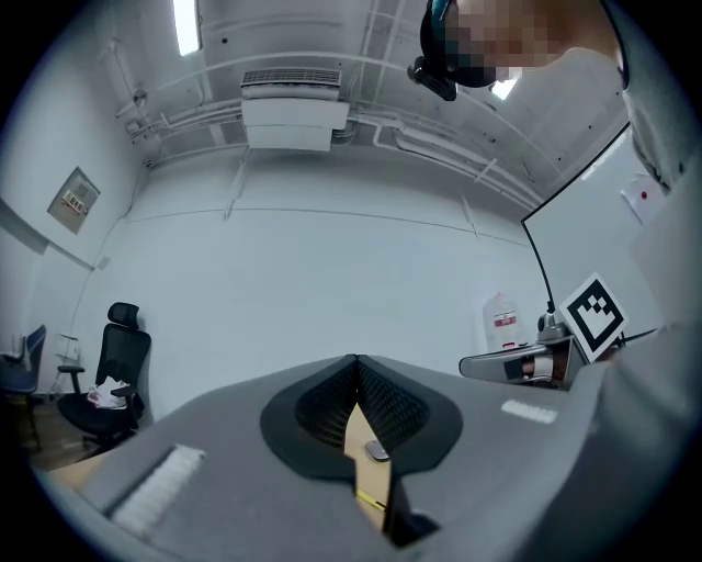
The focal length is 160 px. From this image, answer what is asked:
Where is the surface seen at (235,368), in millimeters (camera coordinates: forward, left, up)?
(803, 710, -541)

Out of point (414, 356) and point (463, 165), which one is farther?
point (463, 165)

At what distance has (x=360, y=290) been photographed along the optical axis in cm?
113.7

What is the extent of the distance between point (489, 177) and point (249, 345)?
2902 millimetres

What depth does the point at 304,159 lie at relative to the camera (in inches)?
60.49

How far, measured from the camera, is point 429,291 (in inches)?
49.04

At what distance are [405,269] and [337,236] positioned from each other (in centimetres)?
59.1

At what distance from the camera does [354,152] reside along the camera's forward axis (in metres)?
1.745

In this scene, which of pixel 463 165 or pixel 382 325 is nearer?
pixel 382 325

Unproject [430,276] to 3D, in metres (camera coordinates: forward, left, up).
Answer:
(1.299, -0.643, 0.023)

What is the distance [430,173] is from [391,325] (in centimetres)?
207.7

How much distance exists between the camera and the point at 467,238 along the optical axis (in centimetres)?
158.2

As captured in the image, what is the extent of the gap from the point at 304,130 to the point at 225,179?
2.972 feet

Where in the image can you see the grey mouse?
(377, 450)

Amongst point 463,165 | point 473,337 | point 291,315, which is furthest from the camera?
point 463,165

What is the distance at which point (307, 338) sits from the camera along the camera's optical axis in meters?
0.963

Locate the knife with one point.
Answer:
[371,502]

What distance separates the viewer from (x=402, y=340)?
1.067m

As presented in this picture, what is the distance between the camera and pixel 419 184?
5.703ft
